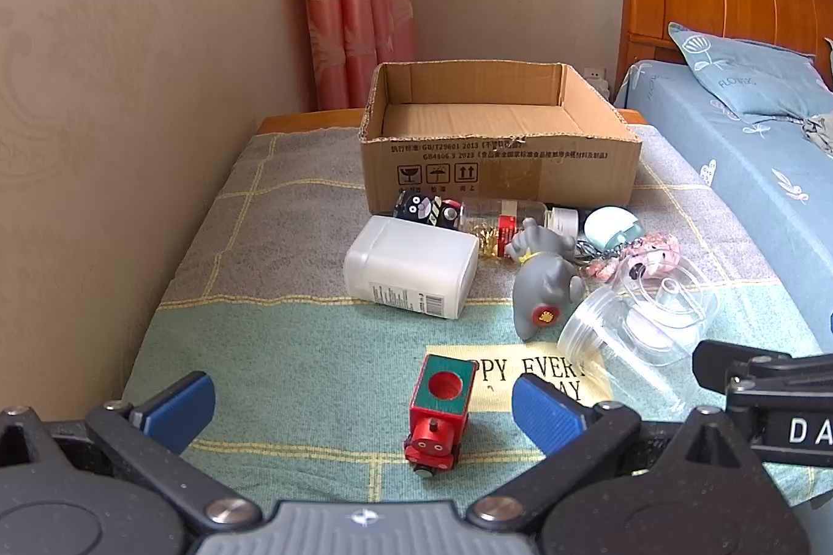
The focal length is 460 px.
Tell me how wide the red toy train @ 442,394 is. About 1.1 inches
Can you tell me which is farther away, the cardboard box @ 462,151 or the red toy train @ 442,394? The cardboard box
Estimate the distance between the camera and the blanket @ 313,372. About 11.5 inches
